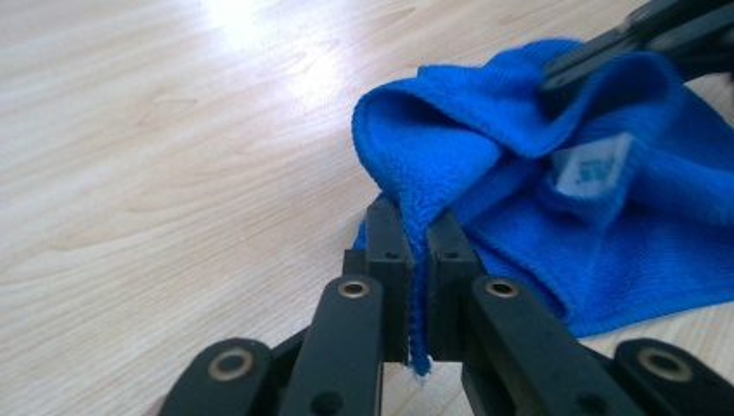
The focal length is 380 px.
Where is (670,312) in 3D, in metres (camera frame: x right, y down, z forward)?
(0.107, 0.037, 0.130)

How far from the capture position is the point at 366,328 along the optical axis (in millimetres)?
60

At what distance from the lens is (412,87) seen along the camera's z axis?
0.109m

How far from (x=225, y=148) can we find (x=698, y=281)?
207 millimetres

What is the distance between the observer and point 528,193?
15.2cm

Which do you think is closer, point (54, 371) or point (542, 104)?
point (54, 371)

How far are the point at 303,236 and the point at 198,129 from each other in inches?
3.45

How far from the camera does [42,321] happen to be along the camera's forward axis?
0.132 meters

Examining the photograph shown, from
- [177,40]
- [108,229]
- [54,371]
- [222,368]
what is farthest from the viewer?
[177,40]

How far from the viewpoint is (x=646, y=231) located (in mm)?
152

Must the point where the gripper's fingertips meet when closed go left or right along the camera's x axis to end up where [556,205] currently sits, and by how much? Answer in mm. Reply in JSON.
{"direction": "right", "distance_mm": 60}

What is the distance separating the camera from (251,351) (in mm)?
60

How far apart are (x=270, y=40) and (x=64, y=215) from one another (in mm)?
156

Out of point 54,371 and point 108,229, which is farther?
point 108,229

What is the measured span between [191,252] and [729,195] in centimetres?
19.9

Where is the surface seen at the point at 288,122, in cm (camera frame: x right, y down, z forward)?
(-4.1, -4.5, 19.8)

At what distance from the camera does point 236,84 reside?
21.6 centimetres

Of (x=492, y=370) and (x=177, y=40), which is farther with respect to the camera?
(x=177, y=40)

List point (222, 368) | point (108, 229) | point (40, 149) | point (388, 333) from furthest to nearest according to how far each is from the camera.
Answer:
point (40, 149) > point (108, 229) > point (388, 333) > point (222, 368)

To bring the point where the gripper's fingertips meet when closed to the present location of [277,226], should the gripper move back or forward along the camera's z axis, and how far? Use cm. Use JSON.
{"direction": "forward", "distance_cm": 4.7}

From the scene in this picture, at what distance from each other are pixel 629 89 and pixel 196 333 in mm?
176

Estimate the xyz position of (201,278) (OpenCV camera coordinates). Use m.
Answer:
(-0.064, 0.028, 0.145)

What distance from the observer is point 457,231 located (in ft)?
0.283

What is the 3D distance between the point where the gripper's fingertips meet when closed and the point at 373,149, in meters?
0.025

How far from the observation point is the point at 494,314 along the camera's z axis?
62 millimetres

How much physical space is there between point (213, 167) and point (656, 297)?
0.187 m

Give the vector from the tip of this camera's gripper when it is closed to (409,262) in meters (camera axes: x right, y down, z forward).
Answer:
(-0.001, 0.005, -0.032)
